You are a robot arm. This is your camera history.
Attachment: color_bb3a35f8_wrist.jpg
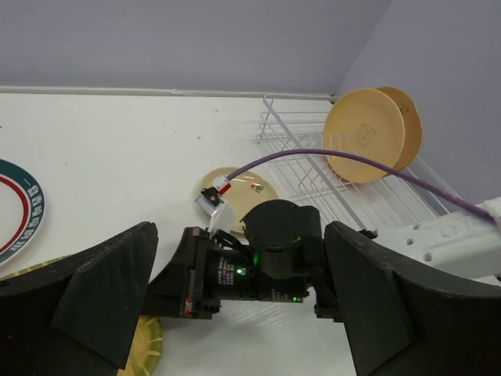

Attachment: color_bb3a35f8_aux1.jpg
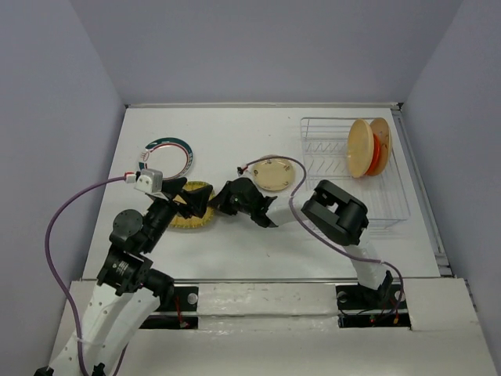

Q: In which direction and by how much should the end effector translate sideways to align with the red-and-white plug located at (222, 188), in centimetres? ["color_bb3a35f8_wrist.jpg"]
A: 3.2 to the left
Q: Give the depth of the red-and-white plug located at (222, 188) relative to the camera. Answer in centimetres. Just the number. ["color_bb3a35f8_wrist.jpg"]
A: 39.1
